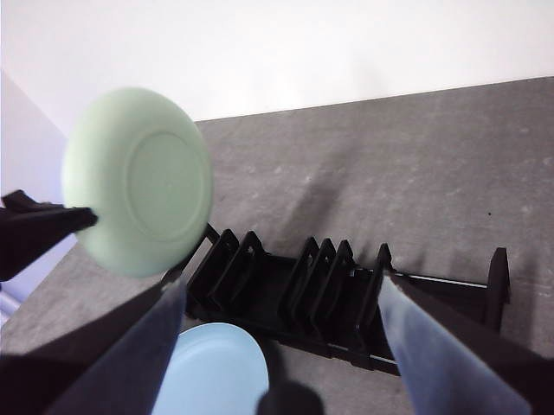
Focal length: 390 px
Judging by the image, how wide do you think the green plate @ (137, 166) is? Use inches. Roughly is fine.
The green plate @ (137, 166) is approximately 6 inches in width.
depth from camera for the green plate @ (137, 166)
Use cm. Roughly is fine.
From the lens, the green plate @ (137, 166) is about 37 centimeters away.
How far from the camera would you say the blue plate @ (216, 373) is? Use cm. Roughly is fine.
The blue plate @ (216, 373) sits 49 centimeters from the camera.
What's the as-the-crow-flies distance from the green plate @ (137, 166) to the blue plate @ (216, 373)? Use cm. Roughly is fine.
The estimated distance from the blue plate @ (216, 373) to the green plate @ (137, 166) is 28 centimeters.
